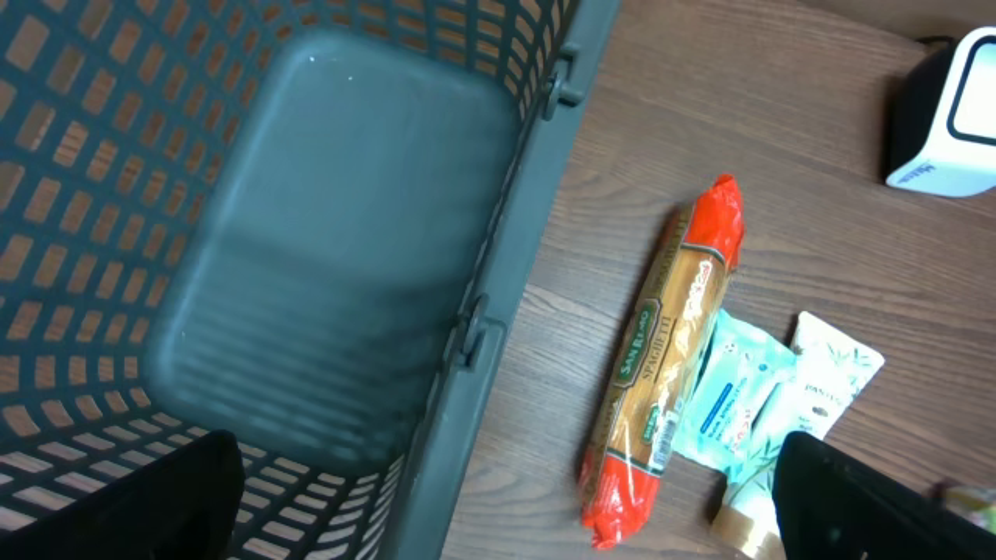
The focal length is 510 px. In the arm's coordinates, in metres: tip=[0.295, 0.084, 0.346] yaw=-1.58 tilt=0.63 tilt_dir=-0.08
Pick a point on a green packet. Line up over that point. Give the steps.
Green packet: at (749, 363)
Where the gripper would land: (478, 391)
Error right in the image ≈ 0.228 m
Error up in the image ≈ 0.024 m
Image right, in the arm's axes = (cos(yaw), sin(yaw)) = (cos(-1.58), sin(-1.58)) = (-0.009, -1.000)
Image up, in the arm's axes = (-sin(yaw), cos(yaw)) = (1.000, -0.009)
Move = error right × image right + error up × image up = 0.228 × (-0.009, -1.000) + 0.024 × (1.000, -0.009) = (0.022, -0.228) m
Goal = tip + move = (0.295, 0.084) + (0.022, -0.228) = (0.317, -0.144) m
Distance to move = √(0.022² + (-0.228)²) = 0.229 m
Lined up already (within 0.02 m)? 0.229 ≥ 0.02, so no
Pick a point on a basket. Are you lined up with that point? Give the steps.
Basket: at (285, 161)
Where the gripper would land: (478, 391)
Error right in the image ≈ -0.173 m
Error up in the image ≈ 0.196 m
Image right, in the arm's axes = (cos(yaw), sin(yaw)) = (cos(-1.58), sin(-1.58)) = (-0.009, -1.000)
Image up, in the arm's axes = (-sin(yaw), cos(yaw)) = (1.000, -0.009)
Move = error right × image right + error up × image up = -0.173 × (-0.009, -1.000) + 0.196 × (1.000, -0.009) = (0.198, 0.171) m
Goal = tip + move = (0.295, 0.084) + (0.198, 0.171) = (0.493, 0.255) m
Distance to move = √(0.198² + 0.171²) = 0.262 m
Lined up (within 0.02 m)? 0.262 ≥ 0.02, so no
